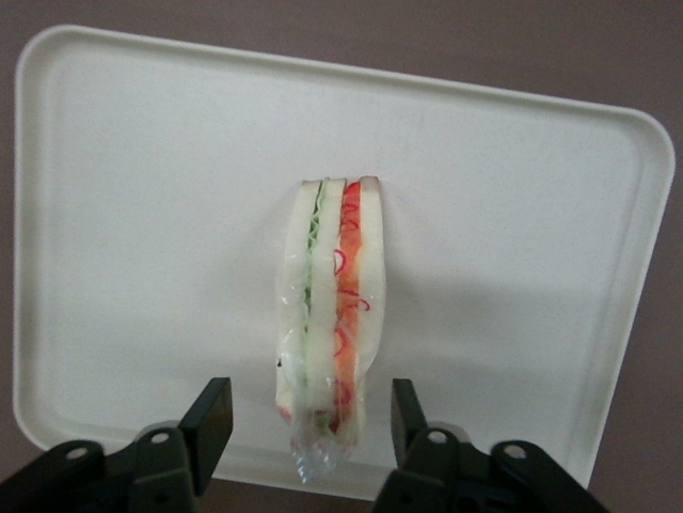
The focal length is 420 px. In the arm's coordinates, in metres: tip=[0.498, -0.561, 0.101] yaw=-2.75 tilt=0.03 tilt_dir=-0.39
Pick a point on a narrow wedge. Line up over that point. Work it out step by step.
Narrow wedge: at (329, 322)
Where the gripper would land: (318, 370)
Gap right in the image: about 0.006 m
Gap up in the image: about 0.021 m
Image right, in the arm's axes = (cos(yaw), sin(yaw)) = (cos(-2.75), sin(-2.75)) = (-0.924, -0.382)
Image up, in the arm's axes = (-sin(yaw), cos(yaw)) = (0.382, -0.924)
Move = gap right * image right + gap up * image up = 0.006 * (-0.924, -0.382) + 0.021 * (0.382, -0.924) = (0.002, -0.022) m
Goal = tip + move = (0.498, -0.561) + (0.002, -0.022) = (0.500, -0.583) m
Length of the move = sqrt(0.002^2 + (-0.022)^2) = 0.022 m
Lined up before the move (within 0.02 m)? 0.022 >= 0.02, so no
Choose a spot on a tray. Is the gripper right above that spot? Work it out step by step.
Tray: at (129, 214)
Where the gripper would land: (318, 370)
Gap right in the image: about -0.119 m
Gap up in the image: about 0.070 m
Image right, in the arm's axes = (cos(yaw), sin(yaw)) = (cos(-2.75), sin(-2.75)) = (-0.924, -0.382)
Image up, in the arm's axes = (-sin(yaw), cos(yaw)) = (0.382, -0.924)
Move = gap right * image right + gap up * image up = -0.119 * (-0.924, -0.382) + 0.070 * (0.382, -0.924) = (0.137, -0.019) m
Goal = tip + move = (0.498, -0.561) + (0.137, -0.019) = (0.635, -0.580) m
Length of the move = sqrt(0.137^2 + (-0.019)^2) = 0.138 m
Lined up (within 0.02 m)? 0.138 >= 0.02, so no
